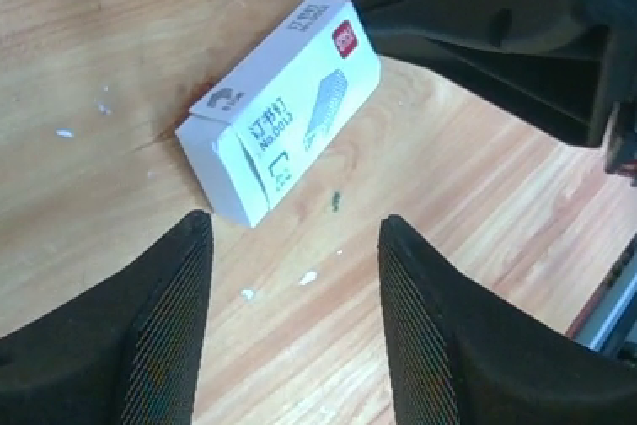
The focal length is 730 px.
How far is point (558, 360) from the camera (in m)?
0.075
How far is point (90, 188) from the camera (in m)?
0.165
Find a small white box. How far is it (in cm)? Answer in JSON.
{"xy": [265, 120], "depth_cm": 17.9}
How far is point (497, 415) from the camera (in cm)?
5.7
